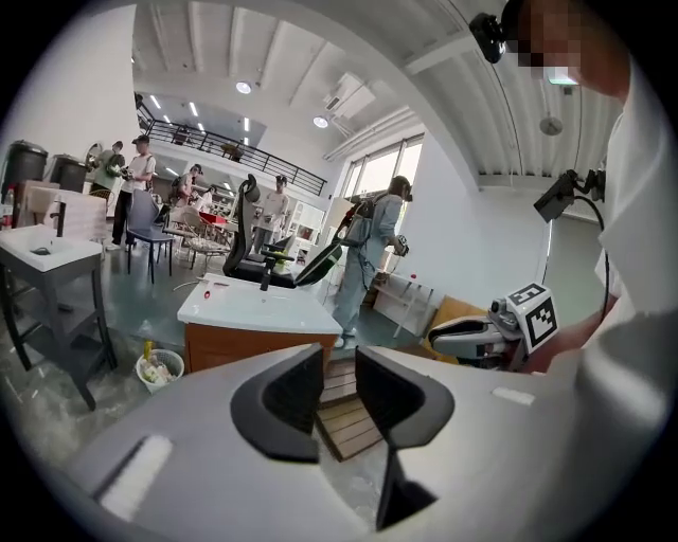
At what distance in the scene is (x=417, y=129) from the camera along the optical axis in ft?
10.305

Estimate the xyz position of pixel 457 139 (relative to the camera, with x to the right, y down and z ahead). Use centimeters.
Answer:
(134.2, -146.2, 124.3)

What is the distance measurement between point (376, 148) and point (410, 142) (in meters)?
1.430

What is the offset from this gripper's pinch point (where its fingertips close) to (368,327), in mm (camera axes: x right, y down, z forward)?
(377, 699, 1831)

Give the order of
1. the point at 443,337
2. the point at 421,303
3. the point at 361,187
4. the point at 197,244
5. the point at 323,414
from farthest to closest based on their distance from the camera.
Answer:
the point at 361,187
the point at 421,303
the point at 197,244
the point at 323,414
the point at 443,337

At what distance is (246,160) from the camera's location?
4.996 meters

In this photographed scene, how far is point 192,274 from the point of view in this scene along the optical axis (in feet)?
5.039

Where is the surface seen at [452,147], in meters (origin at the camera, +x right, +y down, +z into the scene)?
(1.319, -1.393, 1.329)

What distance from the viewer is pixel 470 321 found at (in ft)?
0.689

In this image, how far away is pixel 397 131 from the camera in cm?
353.9

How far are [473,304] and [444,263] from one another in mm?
731

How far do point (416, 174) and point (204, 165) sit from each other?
22.317 feet

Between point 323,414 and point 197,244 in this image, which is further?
point 197,244

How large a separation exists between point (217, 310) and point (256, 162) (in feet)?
23.165

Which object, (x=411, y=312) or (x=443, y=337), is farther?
(x=411, y=312)

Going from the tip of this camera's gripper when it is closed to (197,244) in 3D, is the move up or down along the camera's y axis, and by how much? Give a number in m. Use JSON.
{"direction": "up", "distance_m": 0.274}

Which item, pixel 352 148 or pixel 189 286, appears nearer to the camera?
pixel 189 286

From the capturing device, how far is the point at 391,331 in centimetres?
203.2

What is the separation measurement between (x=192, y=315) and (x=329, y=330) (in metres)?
0.503

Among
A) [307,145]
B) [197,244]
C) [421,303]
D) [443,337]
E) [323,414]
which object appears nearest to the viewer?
[443,337]

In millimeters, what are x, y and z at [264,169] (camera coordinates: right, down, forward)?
(-2890, -3897, 5372)

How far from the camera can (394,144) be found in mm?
4047

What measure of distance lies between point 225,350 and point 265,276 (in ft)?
1.361

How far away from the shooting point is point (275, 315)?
0.589 m

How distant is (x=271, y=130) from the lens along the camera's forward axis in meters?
4.912

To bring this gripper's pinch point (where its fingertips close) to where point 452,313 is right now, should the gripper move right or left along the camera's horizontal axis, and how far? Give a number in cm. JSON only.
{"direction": "right", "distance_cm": 152.3}

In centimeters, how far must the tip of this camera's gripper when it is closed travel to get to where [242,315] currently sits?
52.4
